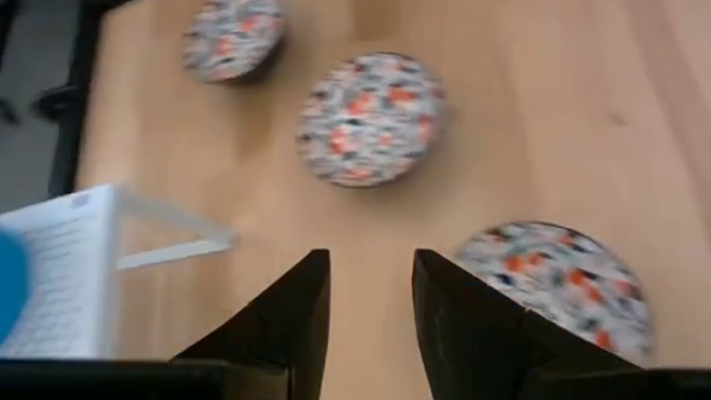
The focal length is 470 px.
(1) Estimate the true distance between pixel (x=401, y=364) and pixel (x=493, y=100).
Solution: 9.2 in.
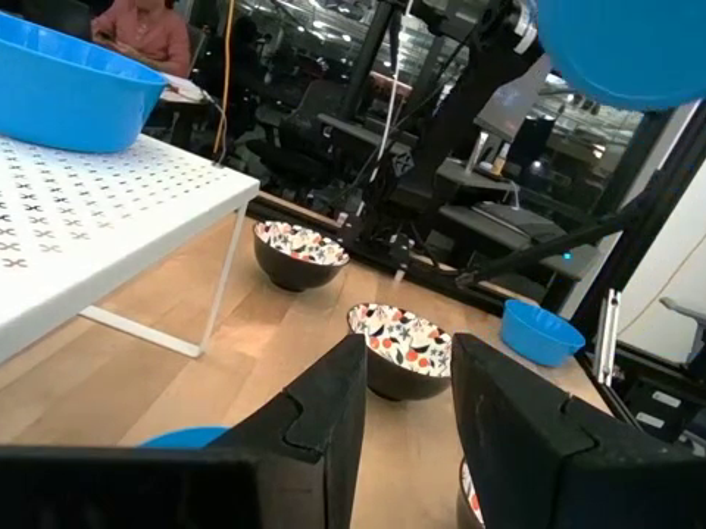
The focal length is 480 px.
(2) Estimate the true distance between pixel (x=355, y=406) and pixel (x=258, y=127).
Solution: 128.3 in.
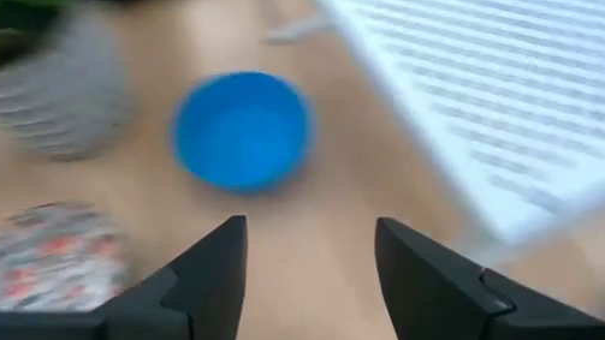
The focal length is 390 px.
(3) Estimate the true distance between pixel (x=593, y=58) and pixel (x=525, y=300).
Solution: 8.9 in.
